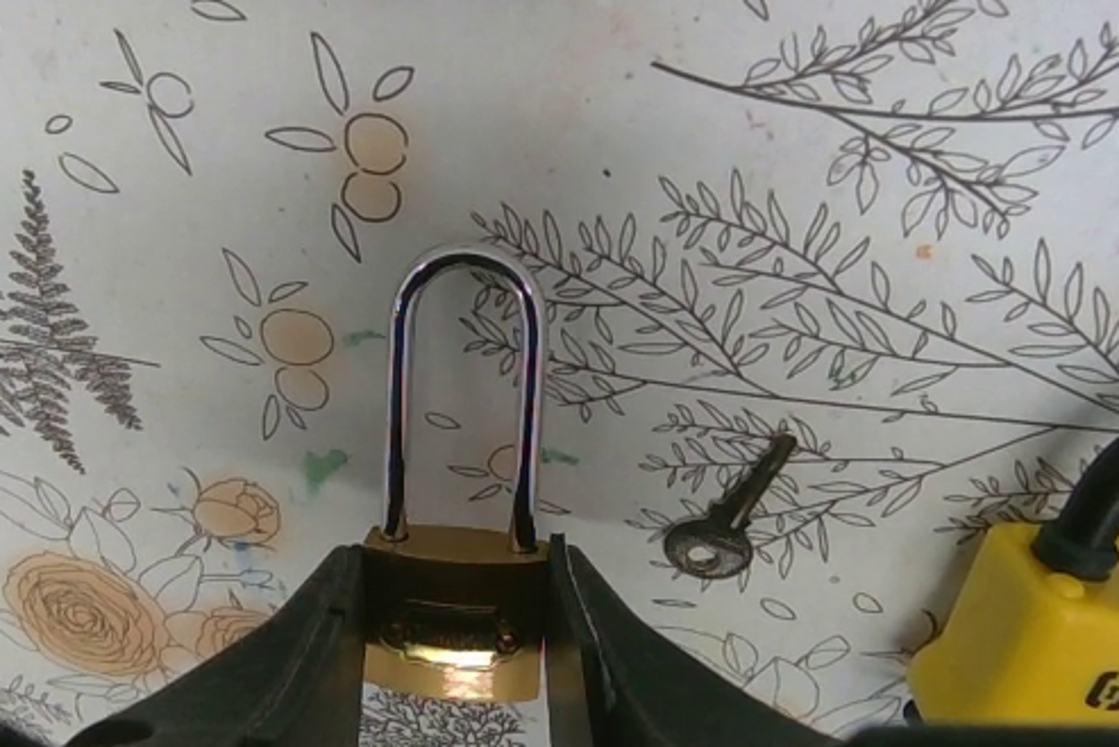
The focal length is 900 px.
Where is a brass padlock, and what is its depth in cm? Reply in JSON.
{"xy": [455, 593], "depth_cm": 13.6}
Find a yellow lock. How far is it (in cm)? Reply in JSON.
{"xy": [1054, 636], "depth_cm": 12.6}
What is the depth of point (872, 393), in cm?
13.7
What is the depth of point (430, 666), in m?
0.139
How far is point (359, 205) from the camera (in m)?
0.135
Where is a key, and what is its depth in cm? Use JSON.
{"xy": [707, 548], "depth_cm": 16.0}
